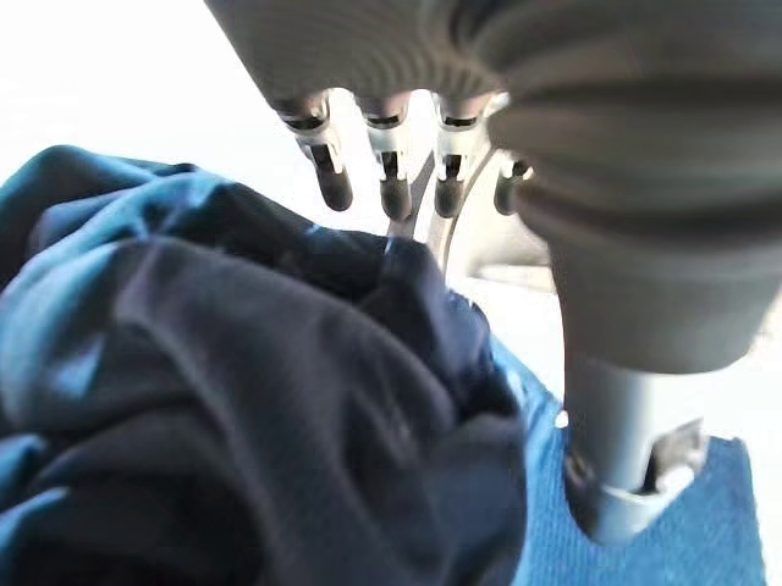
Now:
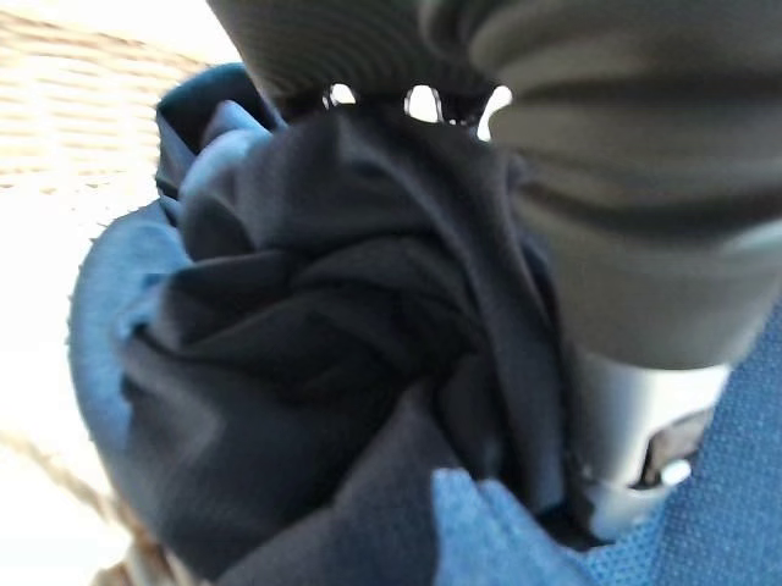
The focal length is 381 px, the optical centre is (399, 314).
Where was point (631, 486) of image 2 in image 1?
on the gripper
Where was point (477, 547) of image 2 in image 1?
out of view
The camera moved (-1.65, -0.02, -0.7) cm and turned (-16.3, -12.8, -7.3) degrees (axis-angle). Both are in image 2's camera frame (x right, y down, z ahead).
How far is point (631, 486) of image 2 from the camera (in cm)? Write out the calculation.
In image 1: it moves with the camera, so can't triangulate
Depth by eye ≈ 7.5 cm
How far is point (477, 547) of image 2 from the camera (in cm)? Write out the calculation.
In image 1: out of view, so can't triangulate
Depth by eye ≈ 6.2 cm
